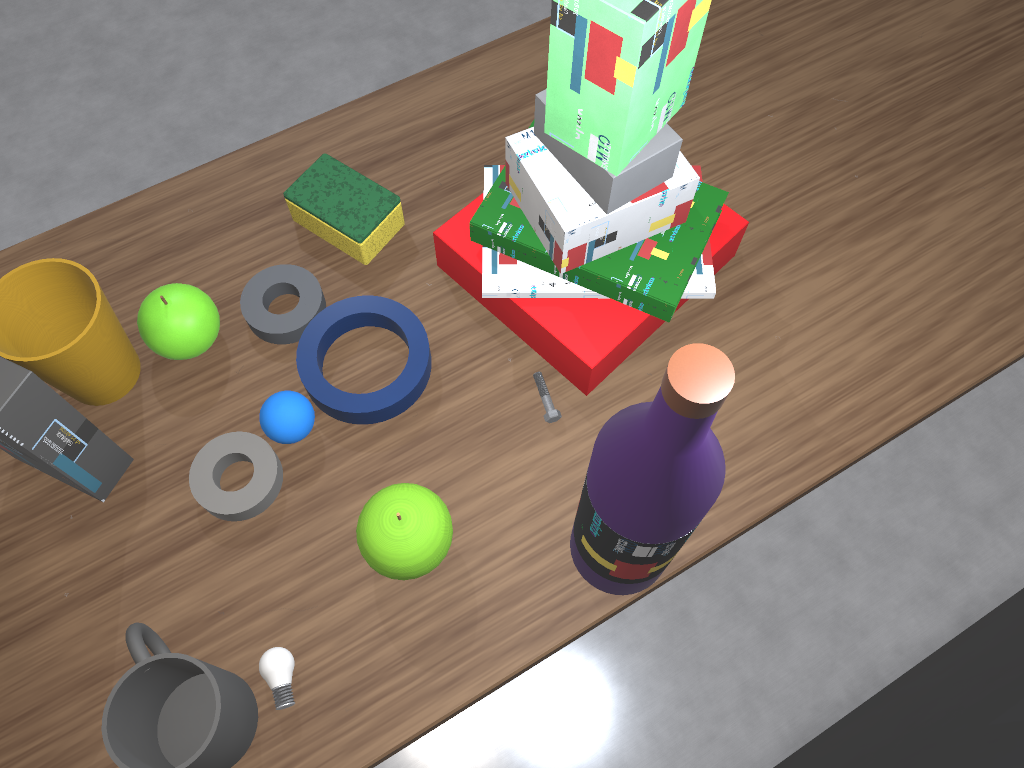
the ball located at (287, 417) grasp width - 4.2 centimetres
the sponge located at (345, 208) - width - 6.6 centimetres
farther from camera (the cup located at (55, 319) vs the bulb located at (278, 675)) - the cup
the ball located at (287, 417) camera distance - 64.3 centimetres
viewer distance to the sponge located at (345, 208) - 72.9 centimetres
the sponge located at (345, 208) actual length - 9.8 centimetres
